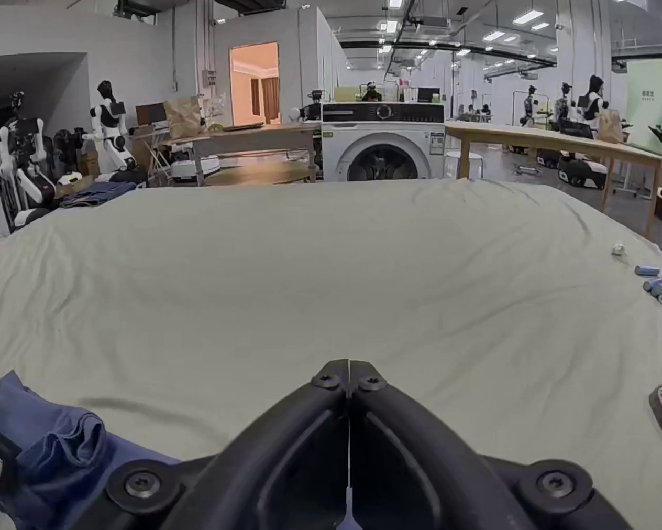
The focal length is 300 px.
From the camera, point <425, 111> is more distant than point <403, 302> by 3 feet.
The picture puts point <408, 157> at a depth of 4 feet.
Relative to the camera, point <185, 14> sits at a depth of 13 feet.
Of point <420, 110> and point <377, 34>, the one in front from the camera's view is point <420, 110>.
The distance between the lens and point <329, 153> is 4 feet.
